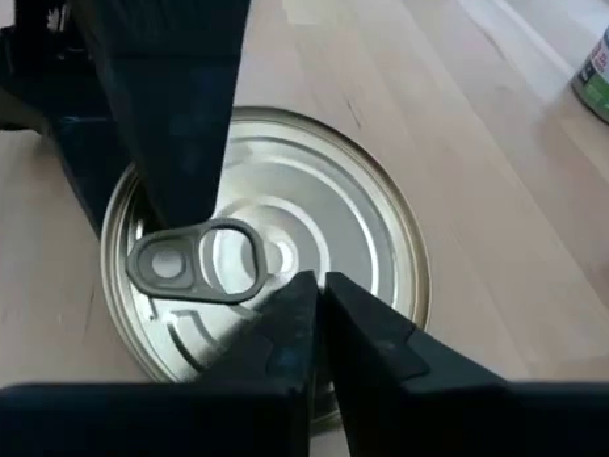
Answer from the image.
Q1. Please work out how wide the pale gold pull-tab lid is. Use a full sentence.
A1. In reality, the pale gold pull-tab lid is 0.019 m wide.

Q2. Depth of the pale gold pull-tab lid from the viewer? Use a full sentence.
A2. The depth of the pale gold pull-tab lid is 0.104 m.

Q3. Estimate depth: the gold-lidded tin near (307,189). Use a full sentence.
A3. The range from the camera to the gold-lidded tin near (307,189) is 0.121 m.

Q4. Longest visible extent of the pale gold pull-tab lid? Use a full sentence.
A4. Physically, the pale gold pull-tab lid is about 0.034 m in length.

Q5. need distance the gold-lidded tin near (307,189) to the pale gold pull-tab lid near (164,272)
Use a full sentence.
A5. Measured point to point, the gold-lidded tin near (307,189) and the pale gold pull-tab lid near (164,272) are 0.045 m apart.

